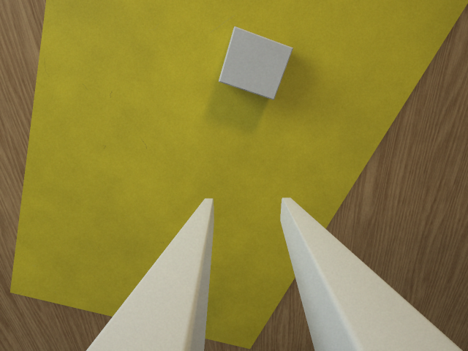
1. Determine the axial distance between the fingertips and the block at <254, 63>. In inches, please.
1.9 in
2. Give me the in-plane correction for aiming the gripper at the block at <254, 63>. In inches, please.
Right: 0.2 in, up: 3.2 in
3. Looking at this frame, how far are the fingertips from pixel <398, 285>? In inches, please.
9.1 in
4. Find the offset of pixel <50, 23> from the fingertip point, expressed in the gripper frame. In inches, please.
Left: 5.1 in, up: 4.2 in, forward: 2.5 in
